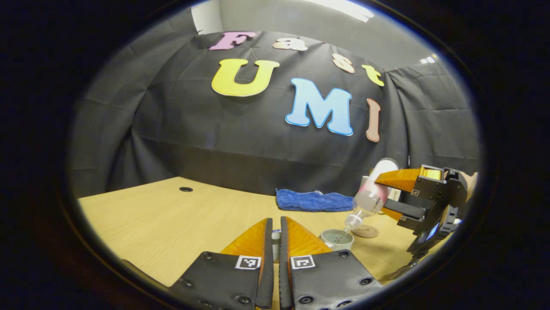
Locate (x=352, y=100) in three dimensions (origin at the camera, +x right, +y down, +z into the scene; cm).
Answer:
(50.2, -42.8, 68.8)

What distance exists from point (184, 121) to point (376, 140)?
3.686 feet

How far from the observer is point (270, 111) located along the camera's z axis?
0.648 metres

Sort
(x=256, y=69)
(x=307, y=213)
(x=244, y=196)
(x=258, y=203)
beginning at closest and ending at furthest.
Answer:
(x=307, y=213), (x=258, y=203), (x=244, y=196), (x=256, y=69)

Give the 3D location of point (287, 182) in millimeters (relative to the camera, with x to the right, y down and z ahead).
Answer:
(68, 125, 657)

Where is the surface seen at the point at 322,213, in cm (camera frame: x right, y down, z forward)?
(18.5, 23.3, 46.7)

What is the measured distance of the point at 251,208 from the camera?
444 mm

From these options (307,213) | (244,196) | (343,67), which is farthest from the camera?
(343,67)

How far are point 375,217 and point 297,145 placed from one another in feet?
1.726

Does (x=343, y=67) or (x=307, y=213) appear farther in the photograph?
(x=343, y=67)

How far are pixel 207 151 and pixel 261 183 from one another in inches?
12.49

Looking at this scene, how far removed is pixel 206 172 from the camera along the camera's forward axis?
62.5 cm

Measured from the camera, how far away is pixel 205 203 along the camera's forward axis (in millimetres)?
394

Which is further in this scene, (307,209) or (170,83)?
(170,83)

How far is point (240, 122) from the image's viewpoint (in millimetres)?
628

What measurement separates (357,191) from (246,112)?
2.599 feet

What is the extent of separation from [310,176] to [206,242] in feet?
1.870

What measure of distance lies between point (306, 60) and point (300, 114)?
1.654ft

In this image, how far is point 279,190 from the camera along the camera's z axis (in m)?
0.650

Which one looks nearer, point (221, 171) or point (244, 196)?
point (244, 196)

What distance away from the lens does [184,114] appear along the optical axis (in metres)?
0.566

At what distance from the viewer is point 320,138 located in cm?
66.7

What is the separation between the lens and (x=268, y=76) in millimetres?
622
